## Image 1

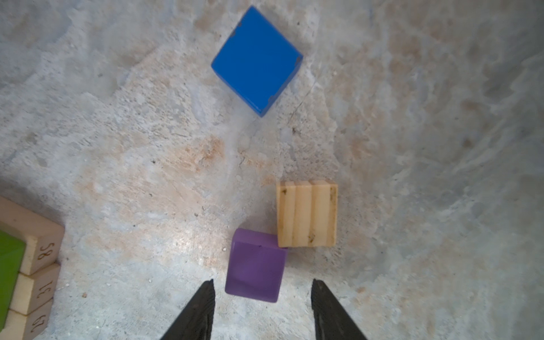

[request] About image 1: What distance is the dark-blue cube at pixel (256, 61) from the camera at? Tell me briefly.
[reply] I'd say 0.08m.
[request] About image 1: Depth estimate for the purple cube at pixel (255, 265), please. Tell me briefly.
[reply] I'd estimate 0.10m.
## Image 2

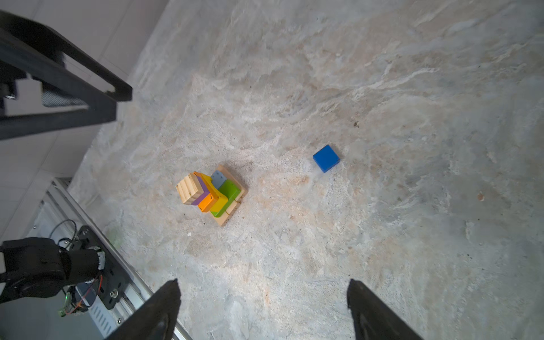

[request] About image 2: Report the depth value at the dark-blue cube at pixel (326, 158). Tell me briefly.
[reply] The camera is 0.30m from the dark-blue cube at pixel (326, 158).
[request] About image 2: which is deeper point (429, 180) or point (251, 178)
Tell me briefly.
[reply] That's point (251, 178).
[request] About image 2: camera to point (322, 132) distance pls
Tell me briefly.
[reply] I'd say 0.32m.
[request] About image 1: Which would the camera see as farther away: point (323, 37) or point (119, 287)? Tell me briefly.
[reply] Point (119, 287), it's more distant.
